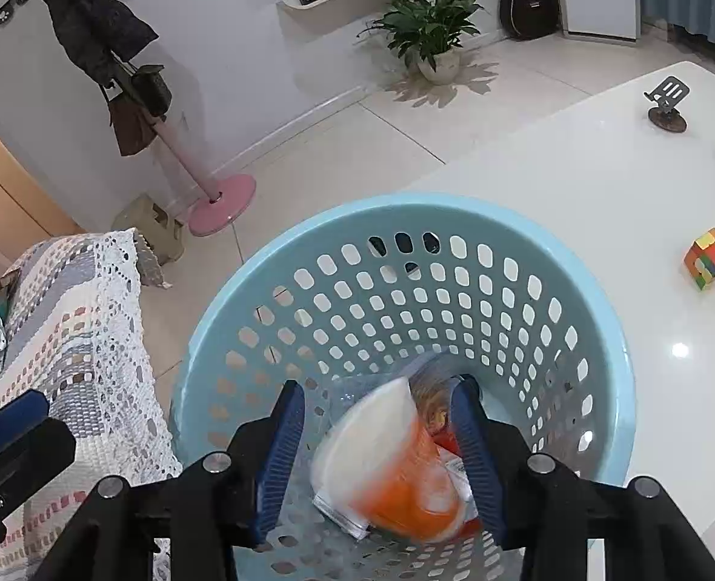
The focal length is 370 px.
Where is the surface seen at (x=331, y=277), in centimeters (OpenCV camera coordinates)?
(-2.1, -1.0, 29.1)

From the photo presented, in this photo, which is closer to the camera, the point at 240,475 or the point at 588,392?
the point at 240,475

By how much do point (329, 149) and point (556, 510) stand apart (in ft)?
5.32

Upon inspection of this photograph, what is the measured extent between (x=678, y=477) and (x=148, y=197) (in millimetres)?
1907

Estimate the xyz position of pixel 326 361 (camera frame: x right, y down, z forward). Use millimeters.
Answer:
(-28, 65, 339)

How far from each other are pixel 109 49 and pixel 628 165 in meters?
1.44

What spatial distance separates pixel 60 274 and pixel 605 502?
0.35 metres

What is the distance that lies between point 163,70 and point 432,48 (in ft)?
3.84

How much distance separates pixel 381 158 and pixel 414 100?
433mm

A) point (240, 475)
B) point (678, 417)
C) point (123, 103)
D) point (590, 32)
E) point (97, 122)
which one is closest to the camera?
point (240, 475)

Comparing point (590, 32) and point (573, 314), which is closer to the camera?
point (573, 314)

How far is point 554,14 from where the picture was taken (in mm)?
1519

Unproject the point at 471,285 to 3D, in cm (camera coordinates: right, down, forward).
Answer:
(8.5, -0.4, 27.0)

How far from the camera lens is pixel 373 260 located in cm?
28.3

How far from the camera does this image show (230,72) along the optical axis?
1397 millimetres

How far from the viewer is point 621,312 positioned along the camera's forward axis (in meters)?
0.38

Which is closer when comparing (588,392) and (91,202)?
(588,392)

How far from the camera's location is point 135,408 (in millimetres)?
173

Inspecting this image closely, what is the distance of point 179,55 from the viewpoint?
123.3cm

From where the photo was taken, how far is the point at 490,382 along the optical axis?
34.6cm

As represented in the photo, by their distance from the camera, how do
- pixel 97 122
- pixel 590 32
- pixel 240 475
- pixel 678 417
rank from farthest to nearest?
pixel 590 32
pixel 97 122
pixel 678 417
pixel 240 475

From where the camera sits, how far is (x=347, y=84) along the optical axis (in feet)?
5.42

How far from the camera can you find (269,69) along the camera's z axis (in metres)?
1.46
